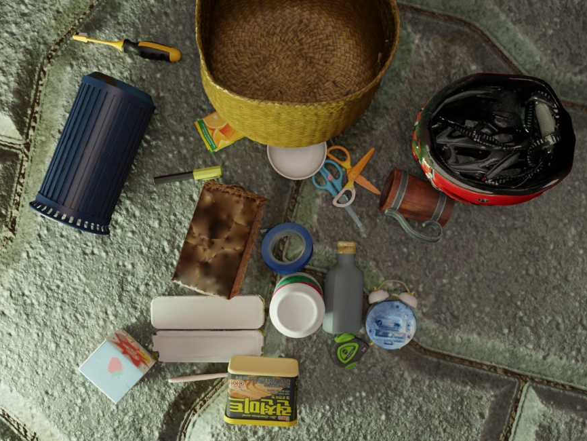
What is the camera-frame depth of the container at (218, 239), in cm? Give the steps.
Opposite edges: (237, 185), (203, 294)
Physical span parallel to the image plane ≈ 19.8 cm
Span in the image = sqrt((237 - 203)^2 + (294 - 185)^2) = 114 px
Focal length ≈ 620 px
Depth = focal length * physical span / span in the image = 620 * 19.8 / 114 = 107.7 cm
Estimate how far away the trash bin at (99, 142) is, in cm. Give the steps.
Opposite edges: (123, 81), (66, 224)
Physical span parallel to the image plane ≈ 26.1 cm
Span in the image = sqrt((123 - 66)^2 + (224 - 81)^2) = 154 px
Depth = focal length * physical span / span in the image = 620 * 26.1 / 154 = 105.1 cm
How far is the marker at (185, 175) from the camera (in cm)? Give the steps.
Opposite edges: (154, 182), (222, 171)
Physical span parallel to the image plane ≈ 12.4 cm
Span in the image = sqrt((222 - 154)^2 + (182 - 171)^2) = 69 px
Depth = focal length * physical span / span in the image = 620 * 12.4 / 69 = 111.4 cm
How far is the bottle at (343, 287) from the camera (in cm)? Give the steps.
Opposite edges: (345, 240), (342, 334)
Physical span parallel to the image plane ≈ 16.7 cm
Span in the image = sqrt((345 - 342)^2 + (334 - 240)^2) = 94 px
Depth = focal length * physical span / span in the image = 620 * 16.7 / 94 = 110.1 cm
